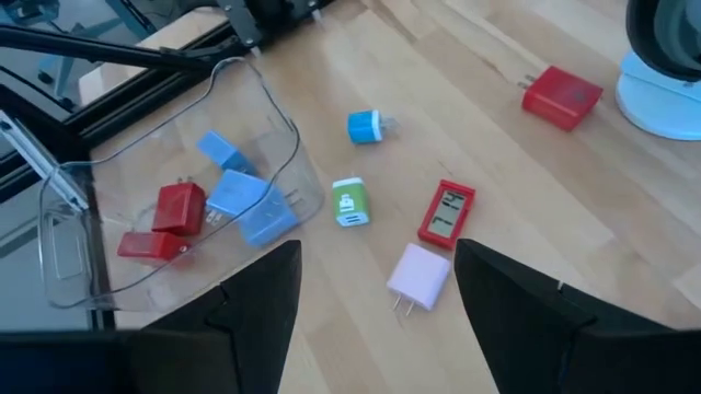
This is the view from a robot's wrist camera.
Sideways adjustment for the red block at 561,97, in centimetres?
For the red block at 561,97: 20 centimetres to the right.
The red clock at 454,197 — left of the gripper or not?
no
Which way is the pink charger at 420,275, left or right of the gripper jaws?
Right, that's it.
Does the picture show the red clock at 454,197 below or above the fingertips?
In the picture, the red clock at 454,197 is above the fingertips.
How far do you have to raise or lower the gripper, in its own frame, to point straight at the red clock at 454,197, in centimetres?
The TCP, moving up or down in the gripper's own frame to center on the red clock at 454,197, needs to go 7 centimetres down.
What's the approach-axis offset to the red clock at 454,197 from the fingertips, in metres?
0.23 metres ahead.
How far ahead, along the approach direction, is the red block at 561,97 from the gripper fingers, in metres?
About 0.26 metres.
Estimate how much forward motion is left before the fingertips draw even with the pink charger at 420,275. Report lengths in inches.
Estimated 7 inches.
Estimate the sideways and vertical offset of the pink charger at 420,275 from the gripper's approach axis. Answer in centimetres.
To center the pink charger at 420,275 on the tool axis, the gripper moves 5 centimetres to the right and 12 centimetres down.
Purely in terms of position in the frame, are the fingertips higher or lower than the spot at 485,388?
In the frame, the fingertips appear higher than the spot at 485,388.
